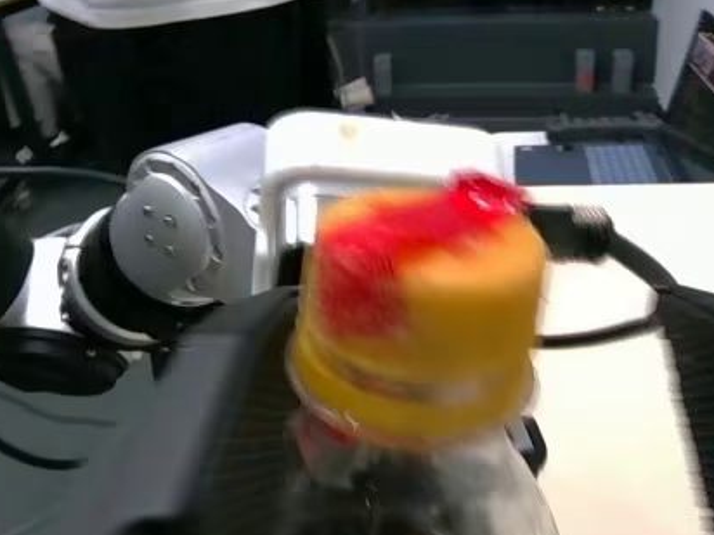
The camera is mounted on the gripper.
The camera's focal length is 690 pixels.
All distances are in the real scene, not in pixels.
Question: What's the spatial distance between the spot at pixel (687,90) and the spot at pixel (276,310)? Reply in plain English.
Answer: That's roughly 107.1 cm.

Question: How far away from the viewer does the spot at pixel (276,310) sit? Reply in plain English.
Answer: Around 8.0 cm.

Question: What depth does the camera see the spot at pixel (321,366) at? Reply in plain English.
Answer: Depth: 7.8 cm.

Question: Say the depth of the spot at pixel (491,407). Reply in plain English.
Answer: The camera is 7.7 cm from the spot at pixel (491,407).

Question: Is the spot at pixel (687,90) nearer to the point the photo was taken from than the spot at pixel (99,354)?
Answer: No

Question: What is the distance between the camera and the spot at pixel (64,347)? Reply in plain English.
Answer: The depth is 31.1 cm.

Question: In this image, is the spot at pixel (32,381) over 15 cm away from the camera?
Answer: Yes

